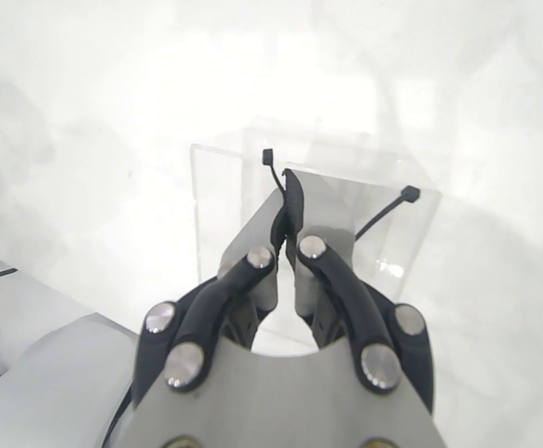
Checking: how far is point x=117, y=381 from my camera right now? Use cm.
42.1 cm.

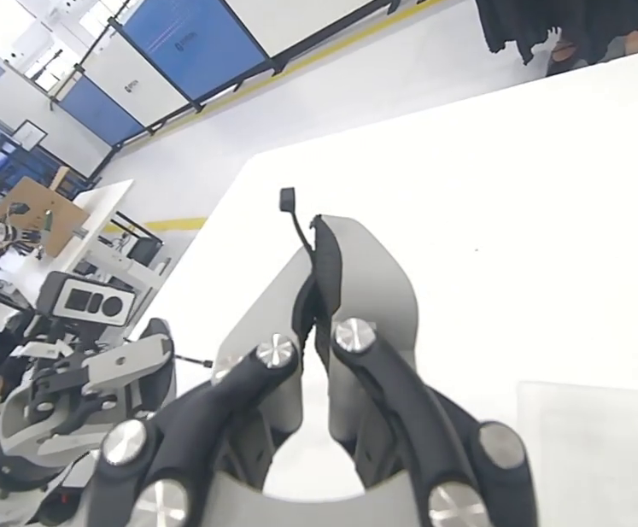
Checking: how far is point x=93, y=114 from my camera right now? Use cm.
437.1 cm.

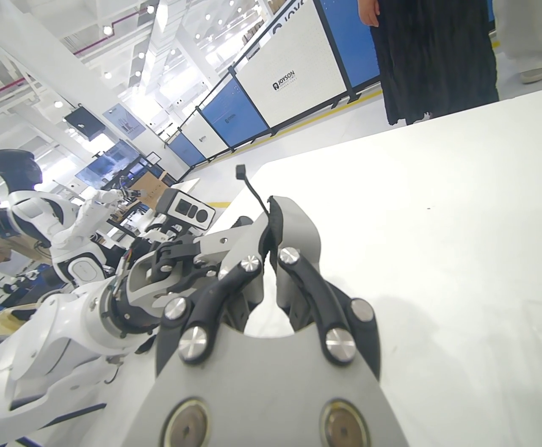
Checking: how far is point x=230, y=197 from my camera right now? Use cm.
237.4 cm.

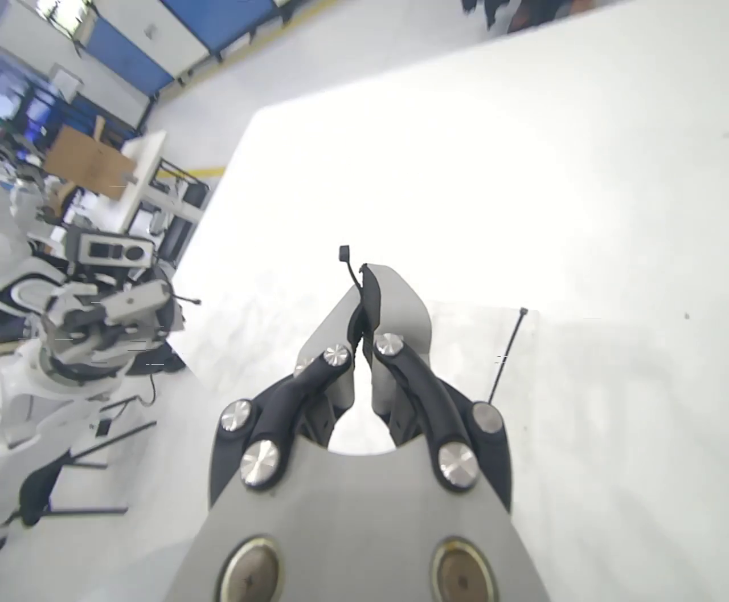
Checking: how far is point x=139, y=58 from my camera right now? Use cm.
307.2 cm.

